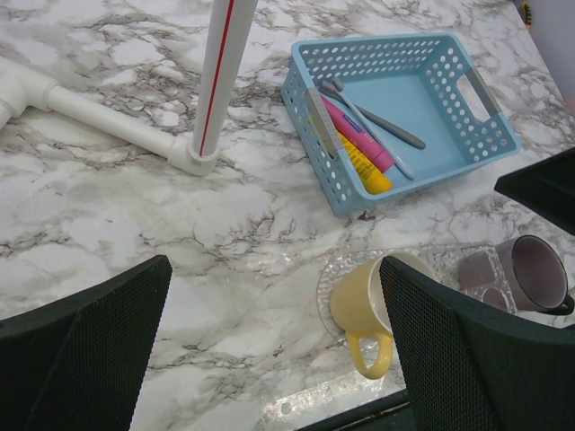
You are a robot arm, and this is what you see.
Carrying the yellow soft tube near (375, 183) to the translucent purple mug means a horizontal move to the right in the frame.
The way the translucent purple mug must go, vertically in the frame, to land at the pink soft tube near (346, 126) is up.
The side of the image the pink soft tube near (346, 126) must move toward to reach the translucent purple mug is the right.
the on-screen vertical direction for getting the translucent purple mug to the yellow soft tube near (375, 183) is up
